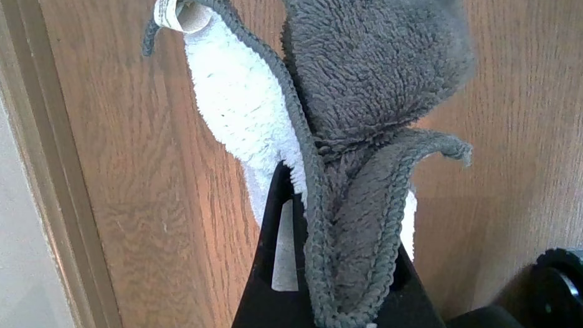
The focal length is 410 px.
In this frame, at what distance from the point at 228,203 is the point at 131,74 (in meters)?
0.186

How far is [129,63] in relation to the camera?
438 mm

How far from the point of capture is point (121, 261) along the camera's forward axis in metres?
0.535

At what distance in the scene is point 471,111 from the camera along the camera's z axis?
450 mm

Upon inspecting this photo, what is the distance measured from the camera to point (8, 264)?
0.388 metres

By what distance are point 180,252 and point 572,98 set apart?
19.65 inches

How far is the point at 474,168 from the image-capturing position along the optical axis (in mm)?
474

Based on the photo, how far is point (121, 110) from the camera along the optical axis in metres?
0.457

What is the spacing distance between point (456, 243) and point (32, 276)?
49.1 centimetres

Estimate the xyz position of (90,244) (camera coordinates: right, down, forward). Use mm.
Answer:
(-256, 102, 504)

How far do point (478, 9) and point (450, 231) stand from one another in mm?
252

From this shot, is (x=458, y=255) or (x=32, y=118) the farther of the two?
(x=458, y=255)

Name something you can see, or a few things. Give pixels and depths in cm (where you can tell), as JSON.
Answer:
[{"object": "cloth", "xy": [347, 145]}, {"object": "skirting board", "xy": [55, 176], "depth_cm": 44.2}]

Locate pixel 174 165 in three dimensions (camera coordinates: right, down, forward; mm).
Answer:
(-141, 2, 483)

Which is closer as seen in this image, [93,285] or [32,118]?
[32,118]

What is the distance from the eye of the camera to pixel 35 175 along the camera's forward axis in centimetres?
41.7

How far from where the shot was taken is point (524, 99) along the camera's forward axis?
447 millimetres
